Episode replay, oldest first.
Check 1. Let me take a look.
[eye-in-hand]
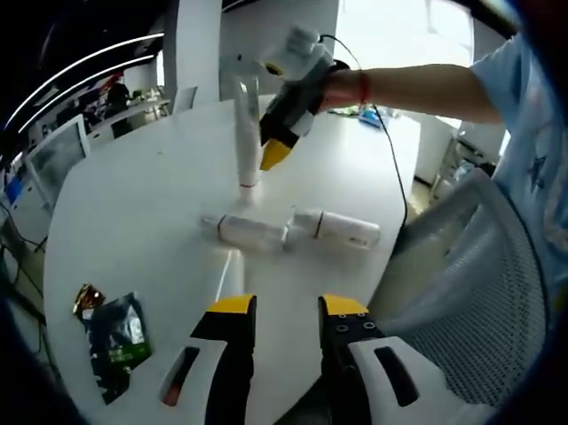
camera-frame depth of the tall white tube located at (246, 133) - 21.3 cm.
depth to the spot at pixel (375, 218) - 28.1 cm.
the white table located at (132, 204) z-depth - 27.2 cm.
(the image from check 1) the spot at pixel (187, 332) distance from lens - 14.1 cm.
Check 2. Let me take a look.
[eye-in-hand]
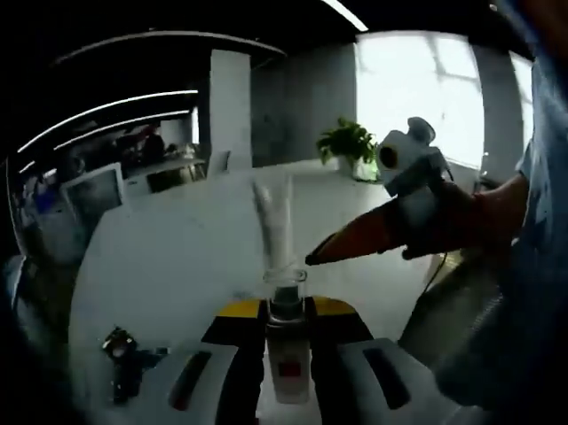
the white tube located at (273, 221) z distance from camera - 25.9 cm.
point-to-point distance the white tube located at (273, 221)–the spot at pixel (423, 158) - 20.0 cm.
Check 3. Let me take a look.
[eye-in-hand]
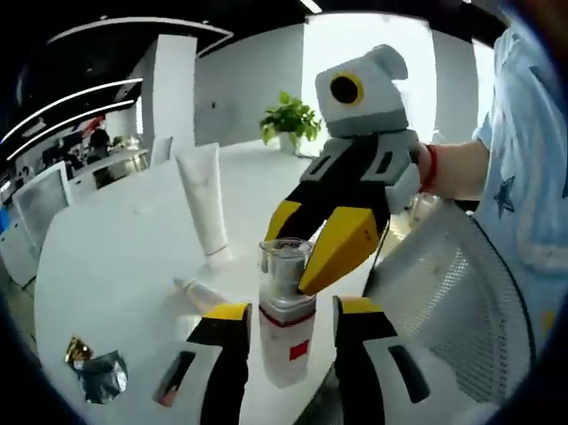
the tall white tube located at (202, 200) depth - 22.2 cm.
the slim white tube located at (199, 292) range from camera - 20.3 cm.
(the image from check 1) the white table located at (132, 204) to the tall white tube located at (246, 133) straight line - 26.7 cm.
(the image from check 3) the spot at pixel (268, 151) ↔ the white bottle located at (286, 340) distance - 116.3 cm.
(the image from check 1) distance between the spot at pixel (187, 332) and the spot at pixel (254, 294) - 8.5 cm.
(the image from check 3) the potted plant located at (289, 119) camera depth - 100.8 cm.
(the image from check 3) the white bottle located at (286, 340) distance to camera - 8.9 cm.
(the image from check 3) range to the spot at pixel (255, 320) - 20.2 cm.
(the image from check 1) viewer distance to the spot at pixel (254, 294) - 18.4 cm.
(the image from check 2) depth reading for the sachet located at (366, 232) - 11.5 cm.
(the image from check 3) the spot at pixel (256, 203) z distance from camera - 48.8 cm.
